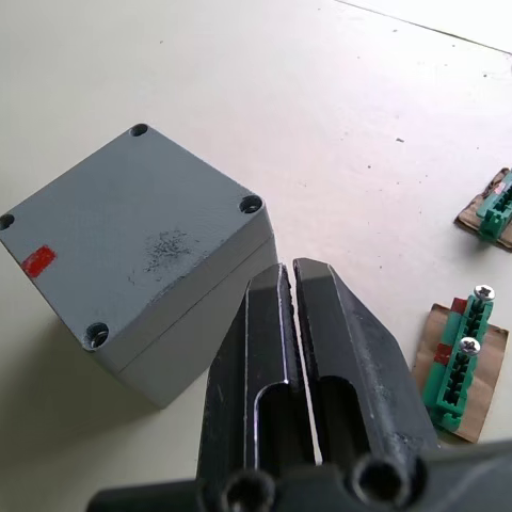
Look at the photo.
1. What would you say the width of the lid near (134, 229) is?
68 millimetres.
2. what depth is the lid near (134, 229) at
134 millimetres.
